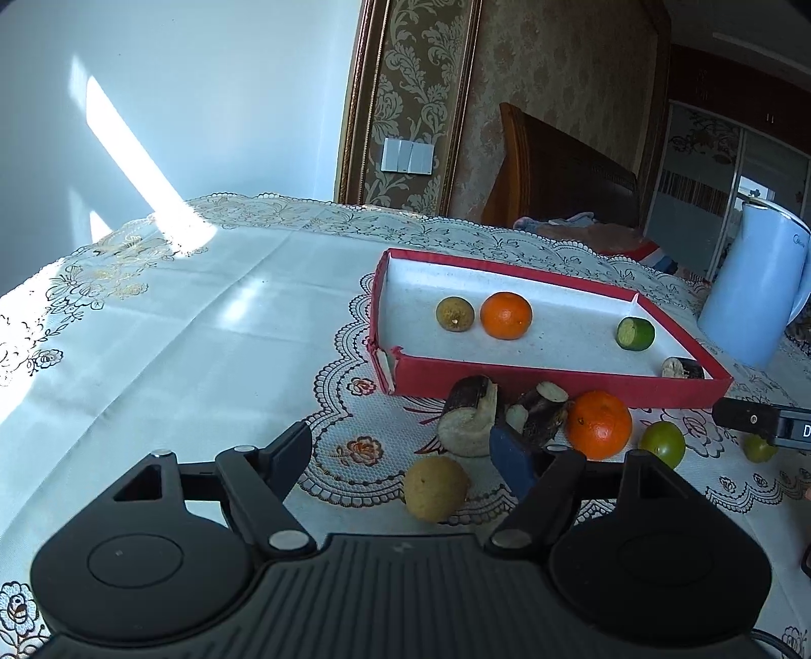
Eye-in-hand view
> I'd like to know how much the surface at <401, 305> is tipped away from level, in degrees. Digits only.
1
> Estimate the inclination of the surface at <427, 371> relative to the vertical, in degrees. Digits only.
10
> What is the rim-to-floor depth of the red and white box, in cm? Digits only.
3
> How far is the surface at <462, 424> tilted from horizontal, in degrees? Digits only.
64
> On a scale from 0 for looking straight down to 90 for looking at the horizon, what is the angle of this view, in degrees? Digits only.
61
